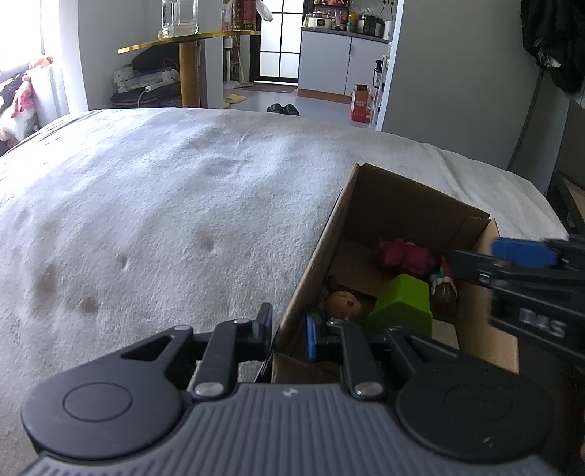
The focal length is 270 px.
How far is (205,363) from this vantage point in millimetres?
70

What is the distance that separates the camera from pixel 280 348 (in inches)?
4.89

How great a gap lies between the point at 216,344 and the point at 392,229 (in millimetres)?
211

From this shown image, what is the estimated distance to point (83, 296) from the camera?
0.710 ft

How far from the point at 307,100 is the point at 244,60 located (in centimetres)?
102.2

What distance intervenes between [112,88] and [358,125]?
5.353 feet

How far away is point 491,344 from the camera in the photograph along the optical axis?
0.454 ft

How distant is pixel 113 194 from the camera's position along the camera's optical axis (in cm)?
34.3

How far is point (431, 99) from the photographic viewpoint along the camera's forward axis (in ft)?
3.682

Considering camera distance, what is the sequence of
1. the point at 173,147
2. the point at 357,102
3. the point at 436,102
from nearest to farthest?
the point at 173,147, the point at 436,102, the point at 357,102

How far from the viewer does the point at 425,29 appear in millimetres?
883

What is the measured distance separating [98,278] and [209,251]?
127mm

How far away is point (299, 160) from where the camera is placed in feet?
1.458

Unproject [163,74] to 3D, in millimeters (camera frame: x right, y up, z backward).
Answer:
(-640, 859, -1089)

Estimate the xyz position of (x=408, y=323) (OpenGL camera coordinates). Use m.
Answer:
(0.083, -0.055, -0.168)

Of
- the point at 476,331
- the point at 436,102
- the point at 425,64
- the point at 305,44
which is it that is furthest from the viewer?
the point at 305,44

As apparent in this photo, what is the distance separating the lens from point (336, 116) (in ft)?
6.259

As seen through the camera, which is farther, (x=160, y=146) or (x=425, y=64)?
(x=425, y=64)

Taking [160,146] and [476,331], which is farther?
[160,146]

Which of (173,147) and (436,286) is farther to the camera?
(173,147)

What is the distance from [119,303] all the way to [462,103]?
5.190 feet

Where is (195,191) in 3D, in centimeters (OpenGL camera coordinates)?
(-12.4, 6.9, -34.6)

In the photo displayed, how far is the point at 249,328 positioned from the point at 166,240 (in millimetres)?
213
